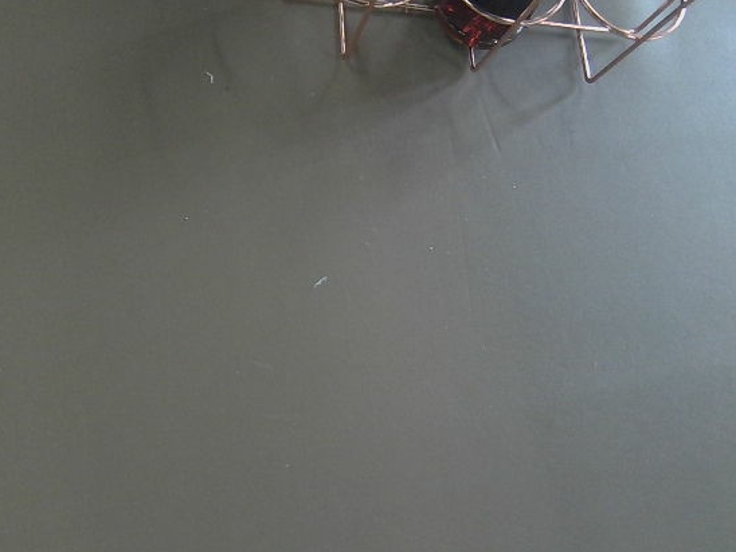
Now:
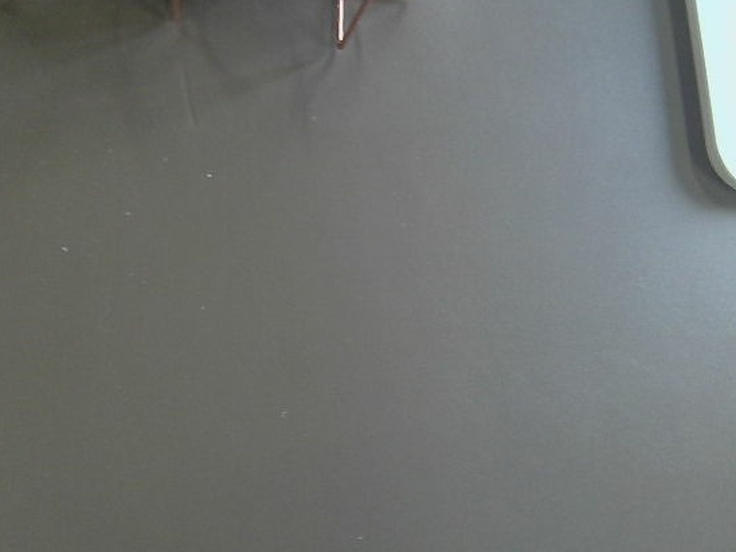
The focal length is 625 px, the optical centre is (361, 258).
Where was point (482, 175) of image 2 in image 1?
[700, 173]
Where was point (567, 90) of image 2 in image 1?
out of view
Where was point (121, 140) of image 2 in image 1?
[453, 164]
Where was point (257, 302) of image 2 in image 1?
[562, 281]
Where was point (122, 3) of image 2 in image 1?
[435, 61]
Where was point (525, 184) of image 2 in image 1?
[731, 178]
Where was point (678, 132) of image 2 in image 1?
out of view
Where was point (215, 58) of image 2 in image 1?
[503, 97]
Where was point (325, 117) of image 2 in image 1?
[584, 136]
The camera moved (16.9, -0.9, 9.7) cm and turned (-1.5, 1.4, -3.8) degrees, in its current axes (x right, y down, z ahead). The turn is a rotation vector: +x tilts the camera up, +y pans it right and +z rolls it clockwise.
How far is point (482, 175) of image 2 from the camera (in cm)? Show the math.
Same point in image 1: (700, 173)
Lens distortion: small
Without the rotation = (700, 173) rotated by (1.5, -1.4, 3.8) degrees = (687, 179)
Parallax in x = 687 - 482 = 205 px
Pixels from centre = 687 - 361 = 326 px
Depth = (focal length × move right - pixels from centre × move ahead) / parallax = (625 × 16.9 - 326 × 9.7) / 205 = (10562.5 - 3162.2) / 205 = 7400.3 / 205 = 36.1 cm
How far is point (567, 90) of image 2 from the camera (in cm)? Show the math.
Same point in image 1: out of view, so can't triangulate
Depth by eye ≈ 39.1 cm
